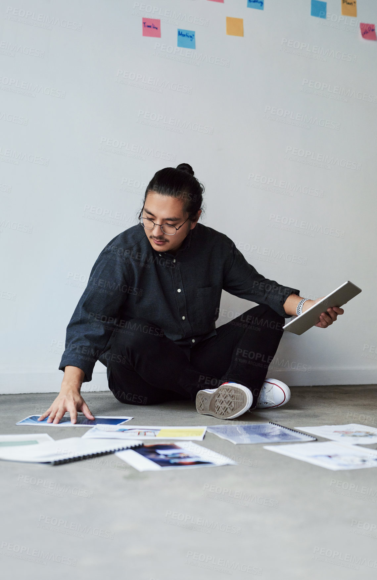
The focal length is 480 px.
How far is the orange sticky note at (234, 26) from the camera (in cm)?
229.7
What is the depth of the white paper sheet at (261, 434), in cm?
122.9
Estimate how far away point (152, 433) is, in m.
1.180
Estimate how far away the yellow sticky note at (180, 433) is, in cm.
118.9
